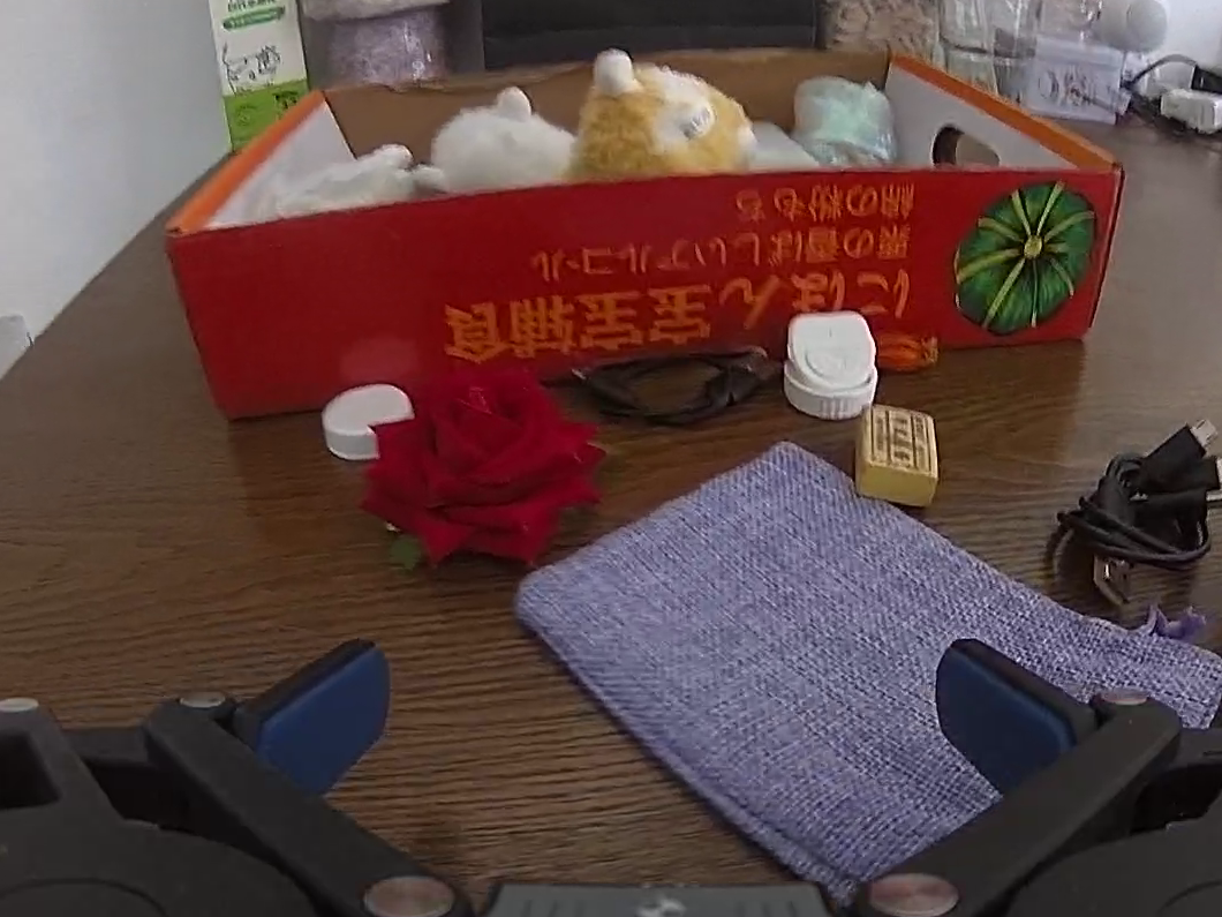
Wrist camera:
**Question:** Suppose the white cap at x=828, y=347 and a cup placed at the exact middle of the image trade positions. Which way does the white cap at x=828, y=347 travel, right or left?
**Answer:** Left

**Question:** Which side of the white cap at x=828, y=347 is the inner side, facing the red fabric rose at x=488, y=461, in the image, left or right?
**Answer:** Left

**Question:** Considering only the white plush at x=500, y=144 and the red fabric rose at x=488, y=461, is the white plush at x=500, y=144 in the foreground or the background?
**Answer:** The background

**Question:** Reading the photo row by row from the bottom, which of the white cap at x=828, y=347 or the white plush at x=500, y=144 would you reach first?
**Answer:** The white cap

